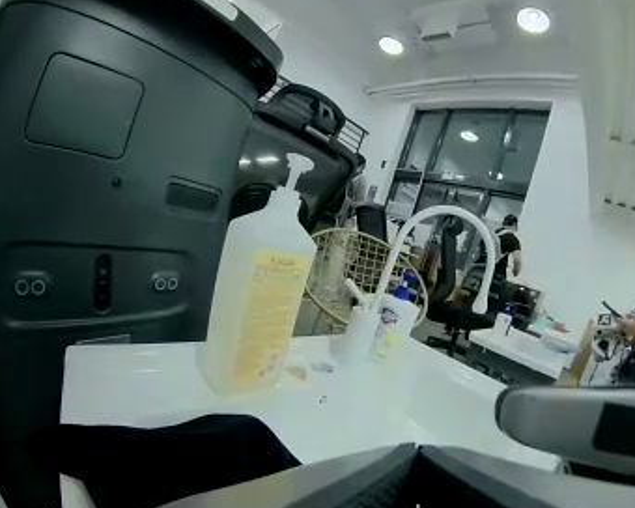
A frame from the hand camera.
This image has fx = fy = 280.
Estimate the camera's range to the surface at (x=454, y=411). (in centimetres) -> 49.7 centimetres
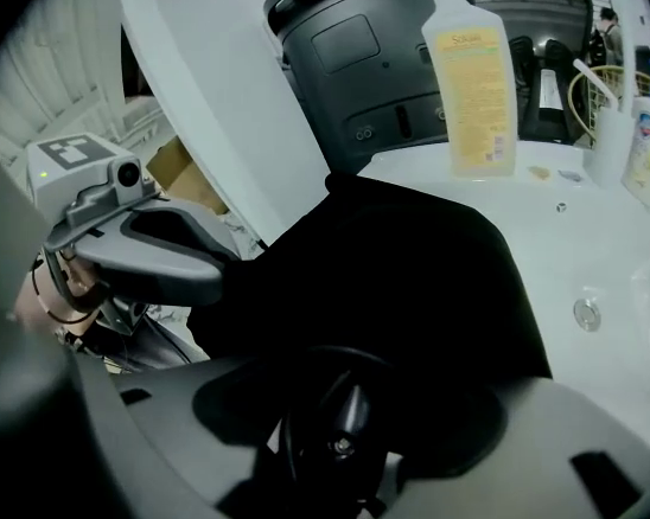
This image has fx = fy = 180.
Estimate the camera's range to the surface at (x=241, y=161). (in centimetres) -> 35.2 centimetres
